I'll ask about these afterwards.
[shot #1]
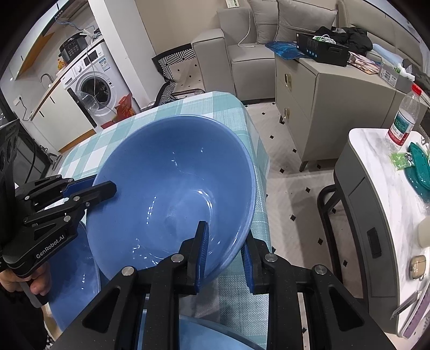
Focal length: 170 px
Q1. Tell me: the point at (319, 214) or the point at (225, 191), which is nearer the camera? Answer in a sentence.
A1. The point at (225, 191) is nearer the lens.

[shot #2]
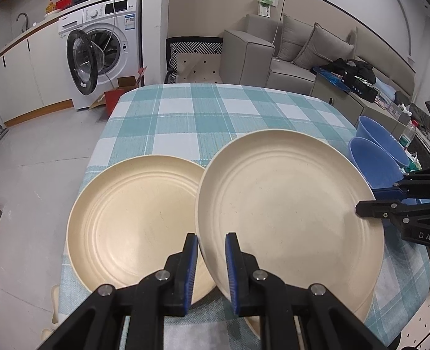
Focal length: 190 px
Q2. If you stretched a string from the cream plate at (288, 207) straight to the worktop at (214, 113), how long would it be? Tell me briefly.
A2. Straight line: 288 mm.

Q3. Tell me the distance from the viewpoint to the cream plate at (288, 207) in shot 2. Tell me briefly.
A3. Roughly 172 mm.

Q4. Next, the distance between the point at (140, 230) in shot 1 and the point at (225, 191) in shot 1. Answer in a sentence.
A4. The distance is about 105 mm.

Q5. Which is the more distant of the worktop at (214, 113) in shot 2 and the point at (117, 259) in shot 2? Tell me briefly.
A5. the worktop at (214, 113) in shot 2

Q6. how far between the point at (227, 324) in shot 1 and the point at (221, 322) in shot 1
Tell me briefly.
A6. Best guess: 7 mm.

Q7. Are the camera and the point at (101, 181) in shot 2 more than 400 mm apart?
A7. No.

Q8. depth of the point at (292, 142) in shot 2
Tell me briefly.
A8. 202 mm or so.

